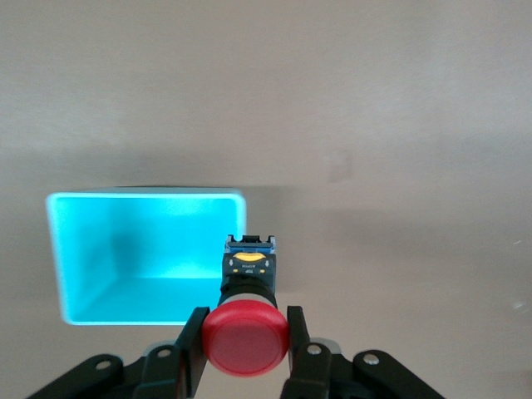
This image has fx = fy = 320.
Q: For the red button at pixel <244, 332>, the stationary target, which direction must the cyan box at pixel <139, 249> be moved horizontally in the image?
A: right
Q: Is the red button at pixel <244, 332> narrow enough for the robot's fingers, which open to 3 inches? (yes/no)
A: yes
Q: Consider the yellow button at pixel <246, 257>. Is the cyan box at pixel <139, 249> to its right or its left in the image?
A: left
Q: The yellow button at pixel <246, 257> won't move. To reach it, does the red button at pixel <244, 332> go up or down in the image?
A: up
Q: How does the cyan box at pixel <139, 249> compare with the yellow button at pixel <246, 257> in distance from the camera? Answer farther or closer.
A: farther
Q: Thinking about the cyan box at pixel <139, 249>, would the red button at pixel <244, 332> need to go farther away from the camera or closer to the camera to end up in the same spot?
A: farther
